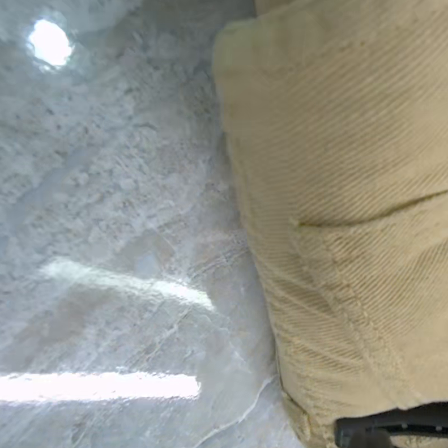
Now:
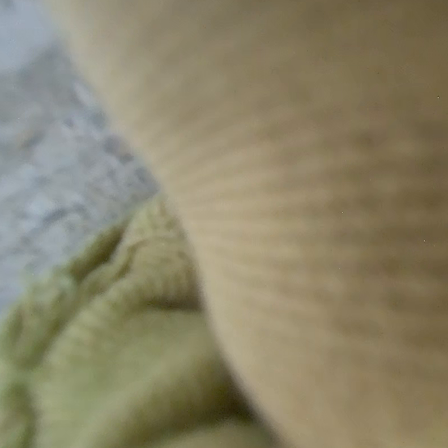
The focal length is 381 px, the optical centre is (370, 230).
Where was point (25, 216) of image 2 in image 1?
[117, 88]
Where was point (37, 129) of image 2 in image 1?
[121, 48]
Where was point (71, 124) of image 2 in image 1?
[134, 47]
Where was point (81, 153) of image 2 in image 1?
[138, 61]
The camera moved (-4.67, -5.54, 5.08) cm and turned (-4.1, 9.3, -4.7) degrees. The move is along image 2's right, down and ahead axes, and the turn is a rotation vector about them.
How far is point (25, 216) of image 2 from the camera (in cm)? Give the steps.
Match in image 1: (117, 88)
Lens distortion: small, but non-square pixels can throw off triangulation
Depth by eye: about 5.2 cm
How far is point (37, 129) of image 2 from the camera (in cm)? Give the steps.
Match in image 1: (121, 48)
Lens distortion: small, but non-square pixels can throw off triangulation
Depth by eye: about 4.9 cm
